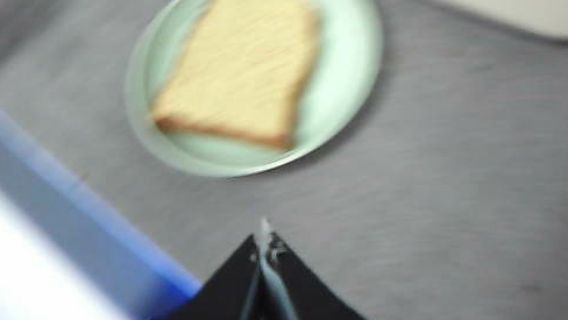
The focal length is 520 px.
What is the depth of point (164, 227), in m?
0.406
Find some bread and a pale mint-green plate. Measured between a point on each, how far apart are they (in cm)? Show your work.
Bread: at (246, 61), depth ≈ 42.5 cm
Pale mint-green plate: at (339, 86), depth ≈ 41.8 cm
Difference across the image ≈ 7.8 cm
Depth difference = 42.5 - 41.8 = 0.7 cm
Total distance = √(difference across the image² + depth difference²) = √(7.8² + 0.7²) = 7.8 cm
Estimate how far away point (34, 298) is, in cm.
40.3
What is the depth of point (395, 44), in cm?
42.5
